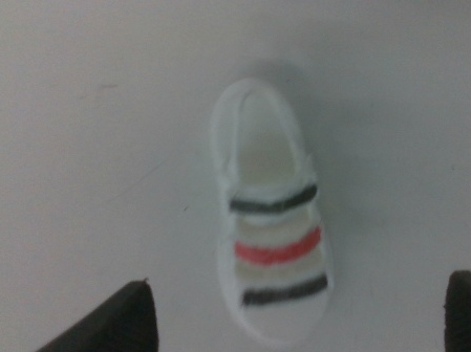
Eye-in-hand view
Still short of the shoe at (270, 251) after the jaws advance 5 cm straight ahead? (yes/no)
Yes
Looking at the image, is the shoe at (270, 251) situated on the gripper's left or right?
Left, I think.
